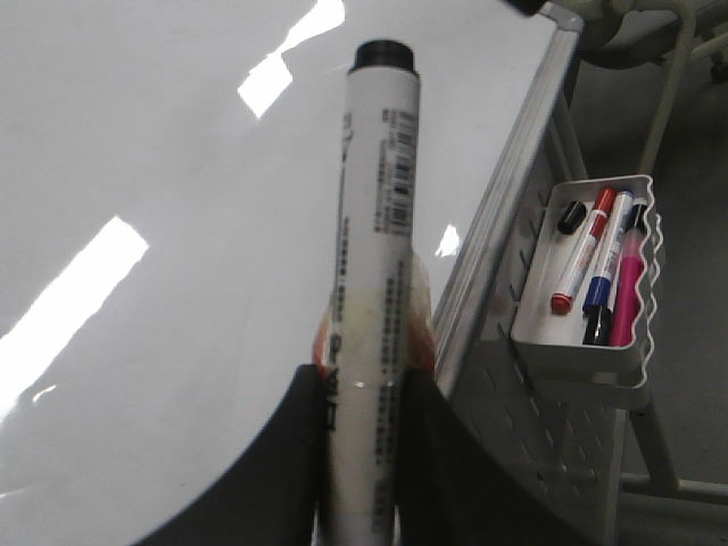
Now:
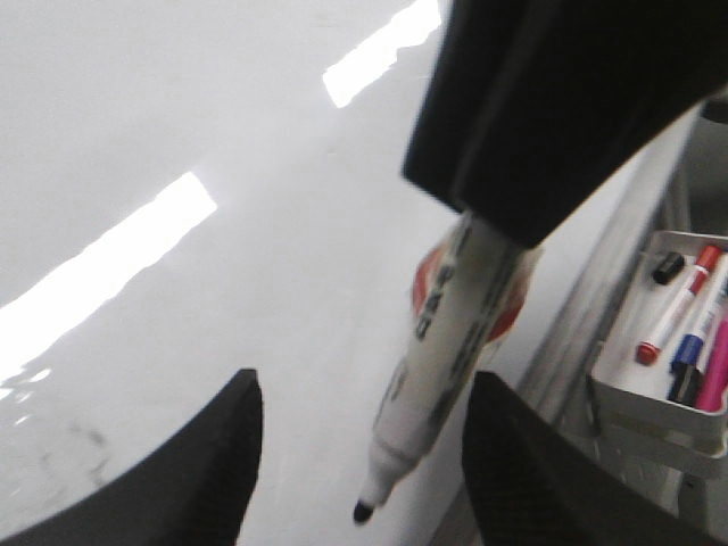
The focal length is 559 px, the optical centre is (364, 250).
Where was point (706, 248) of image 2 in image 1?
[604, 191]
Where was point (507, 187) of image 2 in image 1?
moved
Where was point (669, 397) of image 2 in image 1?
[585, 341]
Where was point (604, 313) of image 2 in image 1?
[487, 277]
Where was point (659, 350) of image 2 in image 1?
[571, 298]
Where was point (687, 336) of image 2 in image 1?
[594, 278]
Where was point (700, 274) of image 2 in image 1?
[600, 217]
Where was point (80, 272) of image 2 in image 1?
out of view
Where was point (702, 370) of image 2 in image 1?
[611, 308]
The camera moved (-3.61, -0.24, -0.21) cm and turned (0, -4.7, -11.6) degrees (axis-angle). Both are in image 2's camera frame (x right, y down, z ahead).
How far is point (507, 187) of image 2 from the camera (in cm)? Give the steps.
Same point in image 1: it moved, so can't triangulate
Estimated depth ~ 11.4 cm
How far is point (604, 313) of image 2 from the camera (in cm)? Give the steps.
Same point in image 1: (487, 277)
Lens distortion: small
Corrected for the turn = (487, 277) rotated by (0, 4.7, 11.6) degrees = (528, 307)
Shift in x = 528 - 604 = -76 px
Pixels from centre = 528 - 364 = 164 px
Depth = (focal length * move right - pixels from centre * move ahead) / shift = (559 * (-3.61) - 164 * (-0.21)) / (-76) = (-2017.99 - (-34.44)) / (-76) = -1983.55 / (-76) = 26.1 cm
